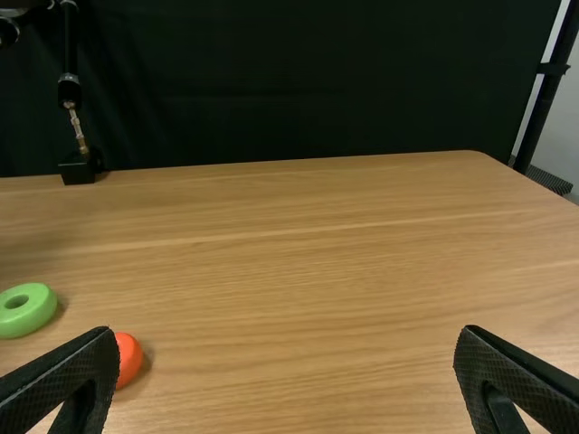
What is the true 3D distance from the surface at (485, 159) to the surface at (413, 196)? 22.0 cm.
which is nearer, the surface at (541, 202) or the surface at (336, 112) The surface at (541, 202).
In this picture, how far from the camera is the surface at (85, 273)? 36.1 cm.
Is the surface at (413, 196) out past 60 cm from the camera? (yes/no) No.
how far away is the surface at (485, 159) from the camera in this shot 61.7 cm.
What is the distance between the camera and the surface at (123, 284)? 34.6 cm.
